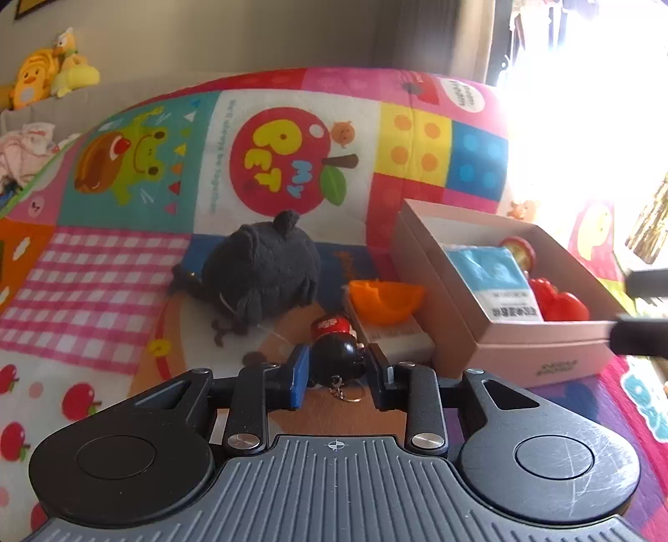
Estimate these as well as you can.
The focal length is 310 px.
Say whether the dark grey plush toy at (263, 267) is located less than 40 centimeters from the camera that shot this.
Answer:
Yes
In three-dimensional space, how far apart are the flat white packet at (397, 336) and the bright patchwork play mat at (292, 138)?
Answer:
Around 24.7 centimeters
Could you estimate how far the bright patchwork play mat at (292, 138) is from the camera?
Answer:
Around 33.0 centimeters
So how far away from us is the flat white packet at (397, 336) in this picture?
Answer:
Around 21.9 centimeters
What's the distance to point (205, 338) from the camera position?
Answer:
Around 21.0 centimeters
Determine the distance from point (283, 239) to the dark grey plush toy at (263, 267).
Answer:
Around 3.0 centimeters
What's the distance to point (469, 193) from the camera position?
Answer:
Around 38.7 centimeters
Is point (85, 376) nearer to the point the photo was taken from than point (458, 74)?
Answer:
Yes
